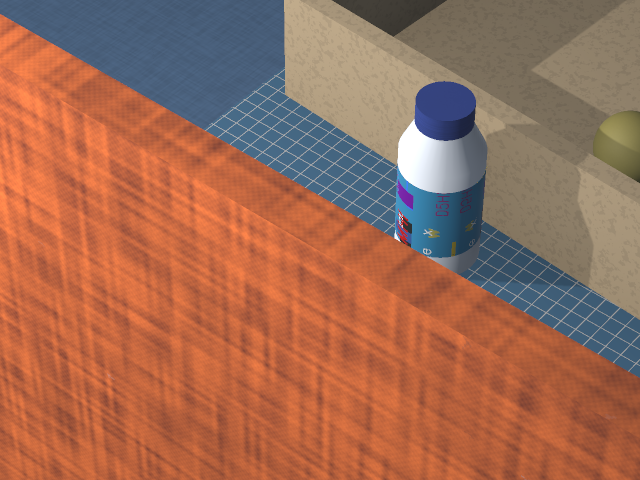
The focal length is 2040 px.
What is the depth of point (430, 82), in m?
1.06
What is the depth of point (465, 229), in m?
1.04
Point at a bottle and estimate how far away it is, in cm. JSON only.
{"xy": [442, 177], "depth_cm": 101.4}
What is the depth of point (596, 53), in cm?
118.9
